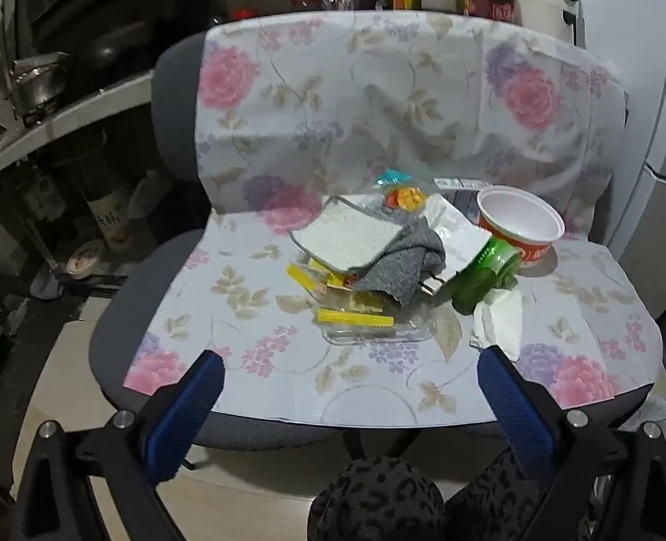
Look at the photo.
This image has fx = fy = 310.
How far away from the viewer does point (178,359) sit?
Around 38.3 centimetres

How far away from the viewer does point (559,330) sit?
Around 28.4 centimetres

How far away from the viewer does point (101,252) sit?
Around 111.2 centimetres

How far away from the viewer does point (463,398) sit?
Around 26.2 centimetres

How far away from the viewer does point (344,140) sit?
Around 42.5 centimetres

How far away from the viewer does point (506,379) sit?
Around 8.6 centimetres

